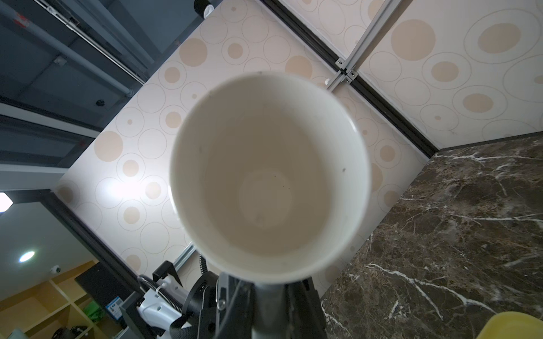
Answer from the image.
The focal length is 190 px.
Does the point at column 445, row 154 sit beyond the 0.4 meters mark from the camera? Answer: Yes.
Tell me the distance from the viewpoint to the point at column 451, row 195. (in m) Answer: 0.477 meters.
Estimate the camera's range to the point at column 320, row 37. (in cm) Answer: 69.9 centimeters.
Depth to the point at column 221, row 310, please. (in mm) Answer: 136 millimeters.
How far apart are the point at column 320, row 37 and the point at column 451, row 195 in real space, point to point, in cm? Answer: 62.6 centimeters.
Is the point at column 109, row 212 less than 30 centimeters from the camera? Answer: No.
